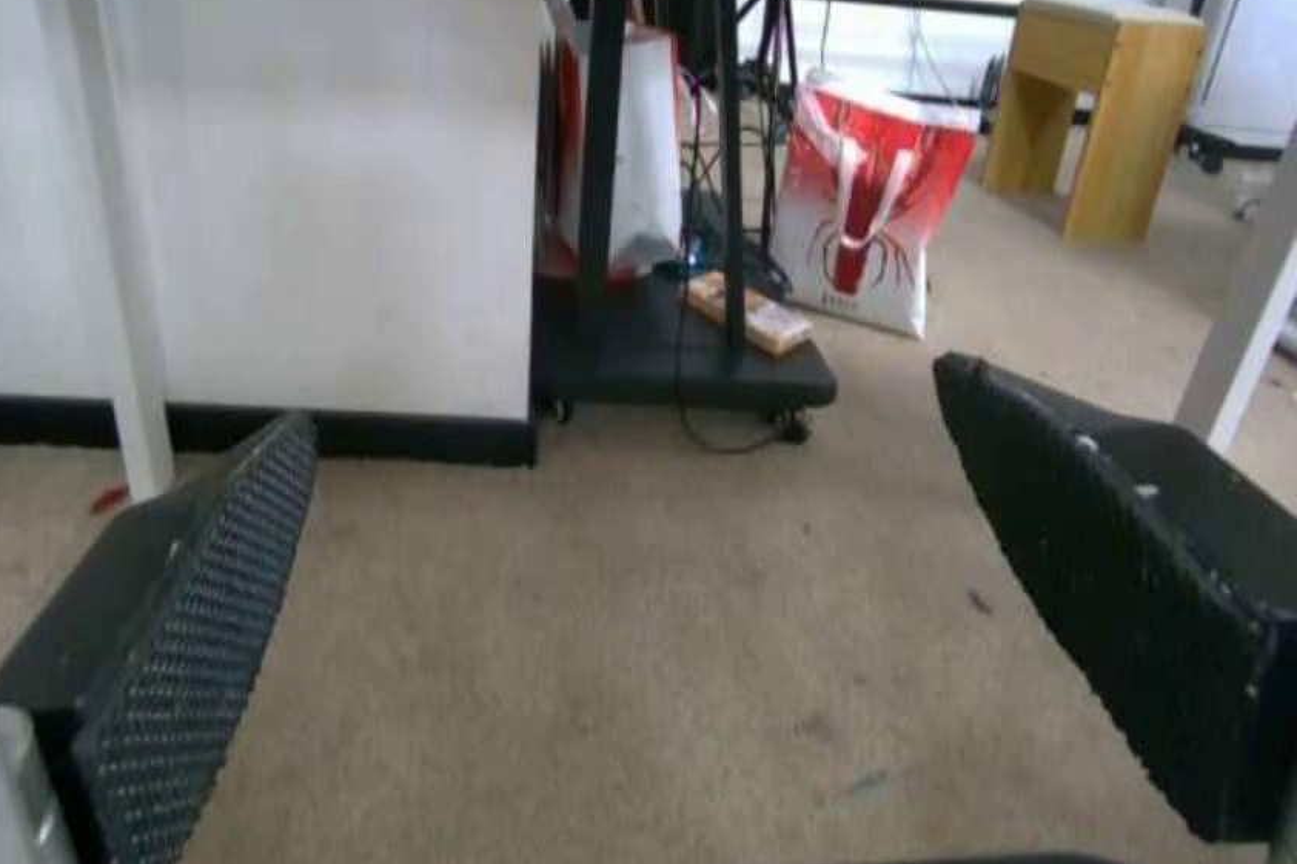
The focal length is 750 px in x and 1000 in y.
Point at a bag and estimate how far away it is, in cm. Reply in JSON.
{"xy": [878, 162], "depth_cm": 123.7}
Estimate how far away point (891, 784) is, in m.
0.633
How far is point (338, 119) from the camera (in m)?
0.789
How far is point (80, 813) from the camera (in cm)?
6.7
